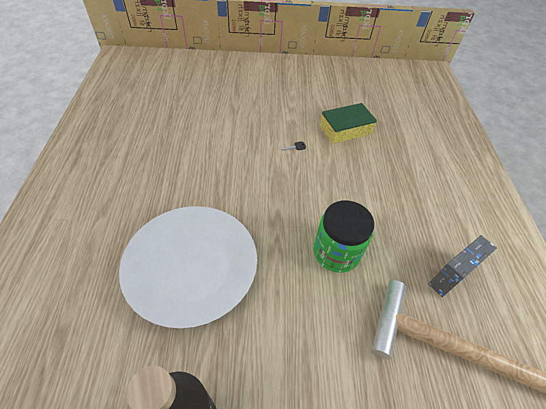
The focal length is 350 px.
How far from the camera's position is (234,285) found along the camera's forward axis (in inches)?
20.43

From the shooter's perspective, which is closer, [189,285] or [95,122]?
[189,285]

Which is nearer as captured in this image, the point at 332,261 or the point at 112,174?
the point at 332,261

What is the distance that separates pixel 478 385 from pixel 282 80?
728 millimetres

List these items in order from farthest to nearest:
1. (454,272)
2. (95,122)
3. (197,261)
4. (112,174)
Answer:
(95,122), (112,174), (197,261), (454,272)

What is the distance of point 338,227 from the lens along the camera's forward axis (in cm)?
48.9

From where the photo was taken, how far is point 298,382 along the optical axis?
45.4 cm

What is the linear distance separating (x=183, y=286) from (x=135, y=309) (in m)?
0.073

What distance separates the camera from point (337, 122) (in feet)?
2.352

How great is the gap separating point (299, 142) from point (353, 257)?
30.8cm

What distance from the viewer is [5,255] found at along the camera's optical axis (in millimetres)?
543

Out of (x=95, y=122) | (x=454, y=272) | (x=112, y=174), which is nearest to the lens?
(x=454, y=272)

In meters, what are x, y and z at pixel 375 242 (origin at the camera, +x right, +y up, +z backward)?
(0.175, -0.064, -0.591)

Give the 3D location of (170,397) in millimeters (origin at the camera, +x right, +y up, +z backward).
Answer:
(-71, -132, -238)

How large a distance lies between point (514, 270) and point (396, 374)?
280 millimetres

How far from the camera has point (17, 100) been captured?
1855mm

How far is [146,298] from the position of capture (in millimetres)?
499

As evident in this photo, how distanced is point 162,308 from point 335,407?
10.43 inches

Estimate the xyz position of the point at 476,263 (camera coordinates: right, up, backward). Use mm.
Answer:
(289, -84, -494)

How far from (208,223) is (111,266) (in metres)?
0.163

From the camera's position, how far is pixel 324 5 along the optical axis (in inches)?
33.19

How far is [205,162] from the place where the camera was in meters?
0.684
